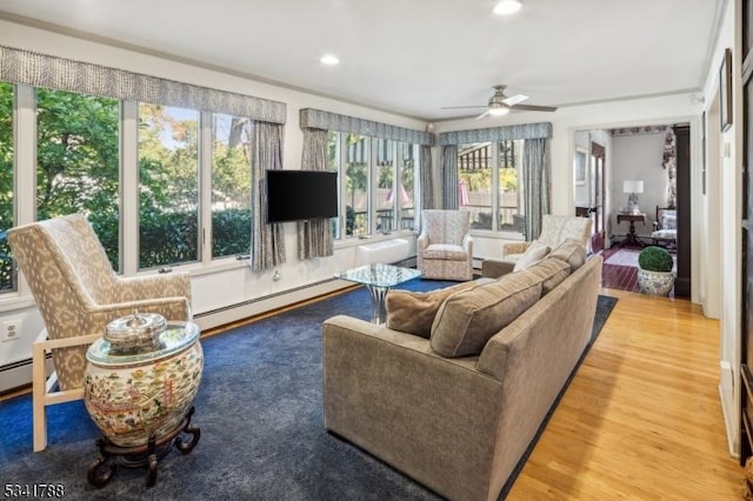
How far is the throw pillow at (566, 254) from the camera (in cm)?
285.7
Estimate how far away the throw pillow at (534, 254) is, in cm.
348.4
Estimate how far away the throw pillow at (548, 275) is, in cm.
237.4
